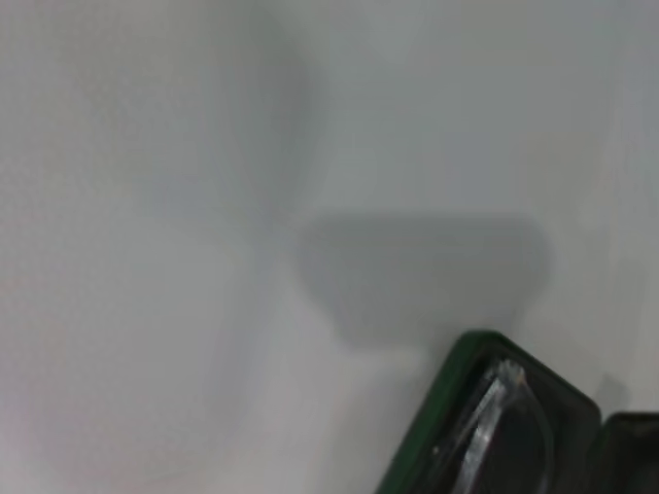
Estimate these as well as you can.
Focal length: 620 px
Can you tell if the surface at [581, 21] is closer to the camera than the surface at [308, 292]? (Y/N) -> N
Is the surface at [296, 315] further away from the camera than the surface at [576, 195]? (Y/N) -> N
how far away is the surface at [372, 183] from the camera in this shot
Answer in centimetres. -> About 23.2 centimeters
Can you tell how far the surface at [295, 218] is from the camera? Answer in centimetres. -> About 22.0 centimeters
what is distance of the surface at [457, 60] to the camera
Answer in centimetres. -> About 24.8 centimeters
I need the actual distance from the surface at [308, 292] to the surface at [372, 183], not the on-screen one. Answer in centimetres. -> About 4.8 centimeters
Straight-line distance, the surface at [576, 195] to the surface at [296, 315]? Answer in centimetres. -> About 13.3 centimeters
